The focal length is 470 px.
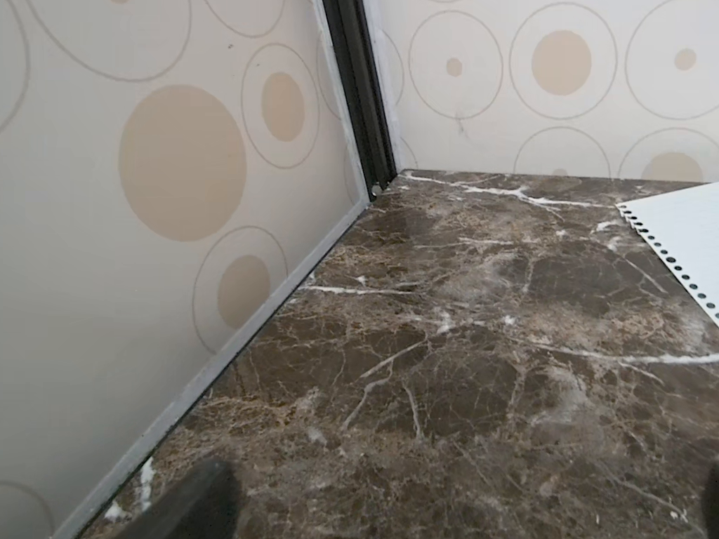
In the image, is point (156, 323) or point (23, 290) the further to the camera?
point (156, 323)

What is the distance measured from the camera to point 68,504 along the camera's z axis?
1.123 ft

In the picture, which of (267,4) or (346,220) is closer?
(267,4)

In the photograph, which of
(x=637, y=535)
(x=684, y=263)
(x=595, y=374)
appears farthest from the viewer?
(x=684, y=263)

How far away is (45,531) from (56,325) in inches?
4.34

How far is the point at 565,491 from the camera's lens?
0.21 metres

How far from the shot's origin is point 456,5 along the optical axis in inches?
17.02

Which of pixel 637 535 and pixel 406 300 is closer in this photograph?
pixel 637 535

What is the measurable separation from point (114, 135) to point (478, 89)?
0.32 meters

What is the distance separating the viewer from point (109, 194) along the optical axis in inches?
13.10

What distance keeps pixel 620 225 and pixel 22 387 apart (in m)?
0.40

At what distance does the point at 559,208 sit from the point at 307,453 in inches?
10.73

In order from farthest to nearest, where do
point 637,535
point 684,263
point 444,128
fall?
point 444,128 > point 684,263 > point 637,535

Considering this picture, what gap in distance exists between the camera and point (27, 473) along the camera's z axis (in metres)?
0.32

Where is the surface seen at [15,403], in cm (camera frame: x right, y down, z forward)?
(-17.6, 6.4, 30.9)

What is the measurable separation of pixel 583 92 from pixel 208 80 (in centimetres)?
33.0

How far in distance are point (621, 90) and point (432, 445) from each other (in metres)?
0.35

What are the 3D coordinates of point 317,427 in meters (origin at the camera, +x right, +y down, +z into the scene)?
(-0.020, 0.081, 0.286)

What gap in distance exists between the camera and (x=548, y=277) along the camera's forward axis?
0.33 meters

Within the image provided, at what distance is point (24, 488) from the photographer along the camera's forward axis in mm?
321

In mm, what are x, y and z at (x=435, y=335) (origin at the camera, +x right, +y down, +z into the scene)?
(52, 40, 314)

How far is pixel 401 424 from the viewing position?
0.27 m

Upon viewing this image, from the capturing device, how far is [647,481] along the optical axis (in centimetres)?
20.4
